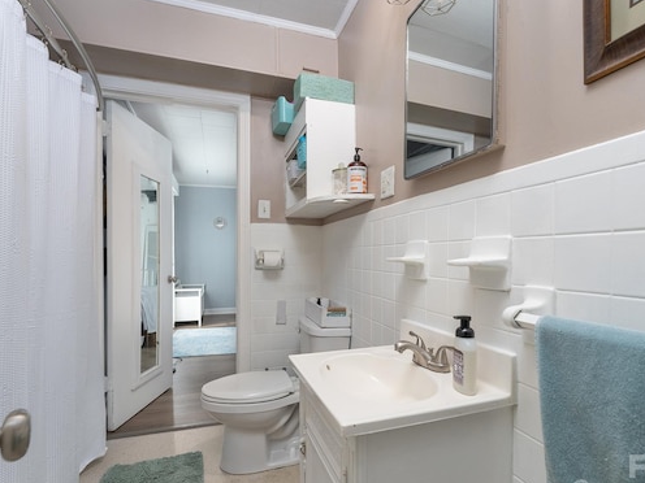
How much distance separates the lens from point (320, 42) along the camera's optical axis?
2073mm

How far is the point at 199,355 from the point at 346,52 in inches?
123

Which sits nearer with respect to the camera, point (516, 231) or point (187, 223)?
point (516, 231)

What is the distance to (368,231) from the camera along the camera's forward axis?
1542 mm

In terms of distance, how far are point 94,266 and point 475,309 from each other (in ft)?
6.21

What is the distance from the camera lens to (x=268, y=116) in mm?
2278

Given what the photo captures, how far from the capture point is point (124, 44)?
1.83 meters

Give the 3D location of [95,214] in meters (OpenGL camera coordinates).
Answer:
(-1.22, 0.14, -1.94)

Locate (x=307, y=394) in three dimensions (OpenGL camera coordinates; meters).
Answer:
(-0.04, -0.46, -0.99)

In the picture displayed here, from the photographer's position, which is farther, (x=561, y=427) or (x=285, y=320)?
(x=285, y=320)

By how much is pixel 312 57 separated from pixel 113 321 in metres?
1.99

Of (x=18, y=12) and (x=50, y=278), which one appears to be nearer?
(x=18, y=12)

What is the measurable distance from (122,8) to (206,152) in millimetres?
2248

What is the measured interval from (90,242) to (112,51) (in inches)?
39.2

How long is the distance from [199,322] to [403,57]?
458cm

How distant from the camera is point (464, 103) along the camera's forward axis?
0.95 meters

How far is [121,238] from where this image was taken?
2216 millimetres

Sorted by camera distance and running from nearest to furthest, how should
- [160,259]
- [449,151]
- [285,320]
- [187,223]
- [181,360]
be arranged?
[449,151] < [285,320] < [160,259] < [181,360] < [187,223]

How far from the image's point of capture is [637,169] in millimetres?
535

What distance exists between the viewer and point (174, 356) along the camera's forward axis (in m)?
3.52

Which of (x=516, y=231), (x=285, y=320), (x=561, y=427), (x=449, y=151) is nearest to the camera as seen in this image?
(x=561, y=427)

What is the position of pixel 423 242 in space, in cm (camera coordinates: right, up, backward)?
(34, 0, -111)

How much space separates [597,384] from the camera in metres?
0.49
